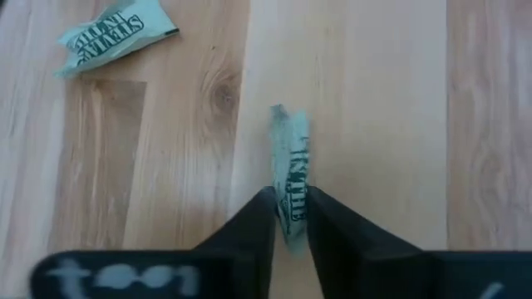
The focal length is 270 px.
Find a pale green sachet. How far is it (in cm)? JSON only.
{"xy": [288, 135], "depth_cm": 10.6}
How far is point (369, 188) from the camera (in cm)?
10.9
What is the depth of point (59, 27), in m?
0.129
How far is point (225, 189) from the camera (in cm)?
11.3
